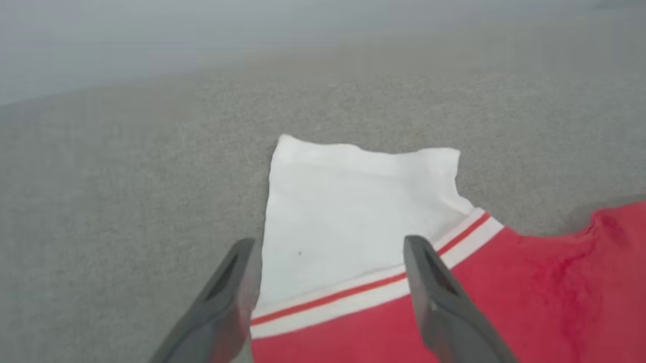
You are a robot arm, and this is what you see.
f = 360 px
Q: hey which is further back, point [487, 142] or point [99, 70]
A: point [99, 70]
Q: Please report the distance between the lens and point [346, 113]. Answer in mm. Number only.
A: 289
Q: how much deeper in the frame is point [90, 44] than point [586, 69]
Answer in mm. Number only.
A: 95
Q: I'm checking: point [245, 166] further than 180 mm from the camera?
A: Yes
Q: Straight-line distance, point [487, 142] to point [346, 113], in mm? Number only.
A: 112
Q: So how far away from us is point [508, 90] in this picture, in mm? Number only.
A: 318
